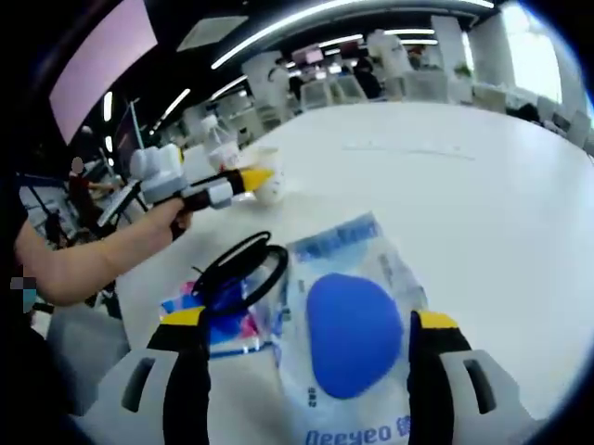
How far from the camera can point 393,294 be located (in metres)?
0.144

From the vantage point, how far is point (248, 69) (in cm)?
354.3

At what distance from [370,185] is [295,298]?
0.663ft

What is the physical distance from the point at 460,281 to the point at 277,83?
3.354m

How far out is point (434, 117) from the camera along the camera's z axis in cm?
46.1

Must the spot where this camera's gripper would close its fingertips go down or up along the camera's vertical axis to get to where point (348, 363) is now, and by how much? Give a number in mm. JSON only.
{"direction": "down", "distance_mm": 46}

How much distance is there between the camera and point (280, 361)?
0.430 feet

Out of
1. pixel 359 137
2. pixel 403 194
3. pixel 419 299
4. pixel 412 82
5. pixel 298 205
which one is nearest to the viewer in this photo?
pixel 419 299

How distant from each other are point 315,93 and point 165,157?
9.489ft

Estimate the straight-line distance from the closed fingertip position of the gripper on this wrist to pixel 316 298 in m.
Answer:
0.038

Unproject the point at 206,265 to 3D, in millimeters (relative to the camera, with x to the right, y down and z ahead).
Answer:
(-148, 60, 264)

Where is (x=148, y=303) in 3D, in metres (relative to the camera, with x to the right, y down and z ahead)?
(-0.268, 0.133, 0.236)

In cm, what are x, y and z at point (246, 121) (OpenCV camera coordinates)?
(-119.7, -209.4, 345.2)

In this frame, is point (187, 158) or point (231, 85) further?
point (231, 85)

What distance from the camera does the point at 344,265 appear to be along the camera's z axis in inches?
7.25

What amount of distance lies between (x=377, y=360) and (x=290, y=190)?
11.67 inches

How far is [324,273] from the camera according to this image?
18.8 centimetres

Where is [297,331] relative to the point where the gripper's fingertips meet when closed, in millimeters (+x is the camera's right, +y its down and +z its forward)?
(-19, 37, 26)

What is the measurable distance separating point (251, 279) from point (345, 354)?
114mm

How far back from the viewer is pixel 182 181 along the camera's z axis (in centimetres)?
20.9

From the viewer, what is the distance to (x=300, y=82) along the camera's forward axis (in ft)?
7.494

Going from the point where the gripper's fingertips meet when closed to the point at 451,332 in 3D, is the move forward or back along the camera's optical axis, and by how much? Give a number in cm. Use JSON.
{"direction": "back", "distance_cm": 6.5}

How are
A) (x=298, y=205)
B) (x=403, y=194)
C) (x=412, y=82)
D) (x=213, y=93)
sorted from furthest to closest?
(x=213, y=93), (x=412, y=82), (x=298, y=205), (x=403, y=194)

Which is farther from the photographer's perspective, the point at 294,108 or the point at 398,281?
the point at 294,108

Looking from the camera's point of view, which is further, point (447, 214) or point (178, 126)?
point (178, 126)

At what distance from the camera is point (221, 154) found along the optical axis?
307mm

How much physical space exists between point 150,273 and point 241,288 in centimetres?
28.7
